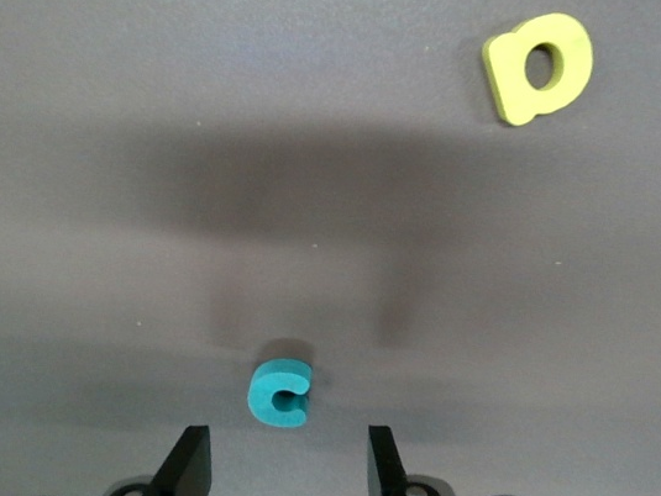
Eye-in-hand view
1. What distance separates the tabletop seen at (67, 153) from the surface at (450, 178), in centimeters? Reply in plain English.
A straight line from the tabletop seen at (67, 153) to the surface at (450, 178) would be 11.3 centimeters long.
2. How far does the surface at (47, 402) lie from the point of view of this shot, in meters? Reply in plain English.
The z-distance from the camera to the surface at (47, 402) is 0.170 meters.
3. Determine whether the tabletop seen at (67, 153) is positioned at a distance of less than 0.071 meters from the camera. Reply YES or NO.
NO
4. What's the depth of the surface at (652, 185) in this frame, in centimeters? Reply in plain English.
The surface at (652, 185) is at a depth of 14.6 centimeters.
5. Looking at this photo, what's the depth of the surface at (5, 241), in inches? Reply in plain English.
The estimated depth of the surface at (5, 241) from the camera is 5.8 inches.
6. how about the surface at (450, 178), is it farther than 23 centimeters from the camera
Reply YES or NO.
NO
